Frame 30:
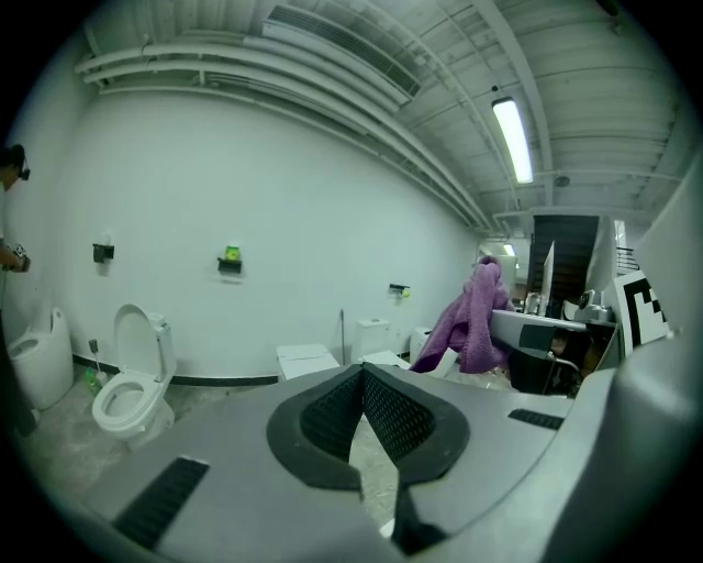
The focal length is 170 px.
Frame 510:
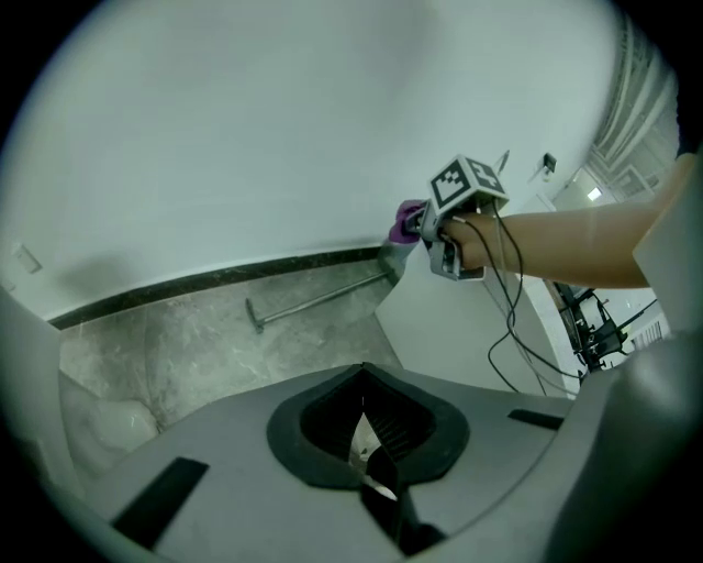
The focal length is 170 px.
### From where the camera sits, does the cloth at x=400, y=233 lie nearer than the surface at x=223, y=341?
Yep

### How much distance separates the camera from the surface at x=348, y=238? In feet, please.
2.1 ft

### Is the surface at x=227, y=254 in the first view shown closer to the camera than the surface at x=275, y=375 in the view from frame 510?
Nope

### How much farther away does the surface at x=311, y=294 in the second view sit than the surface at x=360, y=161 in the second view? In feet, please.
0.8 ft

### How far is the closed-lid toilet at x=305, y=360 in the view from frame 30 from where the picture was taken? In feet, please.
3.7 ft

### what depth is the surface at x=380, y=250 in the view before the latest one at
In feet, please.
6.3 ft

